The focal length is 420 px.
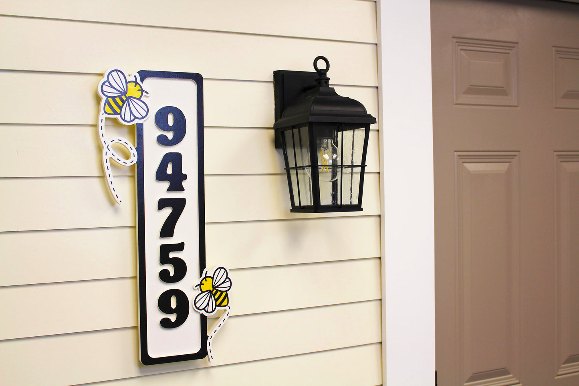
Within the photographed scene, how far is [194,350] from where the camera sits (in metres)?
1.16

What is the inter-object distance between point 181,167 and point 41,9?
522 mm

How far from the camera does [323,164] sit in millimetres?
1104

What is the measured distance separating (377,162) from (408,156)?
0.34 feet

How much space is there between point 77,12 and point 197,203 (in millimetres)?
581

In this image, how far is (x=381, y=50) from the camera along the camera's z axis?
1336 mm

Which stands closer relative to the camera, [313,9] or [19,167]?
[19,167]

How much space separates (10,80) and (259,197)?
0.70 m

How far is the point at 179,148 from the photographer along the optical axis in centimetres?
116

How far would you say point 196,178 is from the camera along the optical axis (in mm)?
1170

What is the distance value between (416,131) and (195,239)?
30.1 inches

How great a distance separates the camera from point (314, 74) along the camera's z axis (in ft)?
4.18

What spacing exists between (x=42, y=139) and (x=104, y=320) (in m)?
0.49

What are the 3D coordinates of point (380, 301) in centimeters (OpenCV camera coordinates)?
(29, 35, 136)

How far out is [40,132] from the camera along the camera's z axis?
3.51 feet

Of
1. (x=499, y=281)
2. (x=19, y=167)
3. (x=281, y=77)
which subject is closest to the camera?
(x=19, y=167)

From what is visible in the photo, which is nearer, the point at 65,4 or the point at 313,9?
the point at 65,4

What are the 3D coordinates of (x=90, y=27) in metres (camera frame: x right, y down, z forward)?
(-0.52, -0.43, 1.10)

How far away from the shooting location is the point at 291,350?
126 cm

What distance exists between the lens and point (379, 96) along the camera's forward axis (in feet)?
4.42

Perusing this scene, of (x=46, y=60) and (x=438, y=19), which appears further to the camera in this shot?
(x=438, y=19)

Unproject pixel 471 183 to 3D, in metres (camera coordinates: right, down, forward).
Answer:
(0.64, -0.03, 1.49)

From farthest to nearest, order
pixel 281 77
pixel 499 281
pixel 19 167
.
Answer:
1. pixel 499 281
2. pixel 281 77
3. pixel 19 167
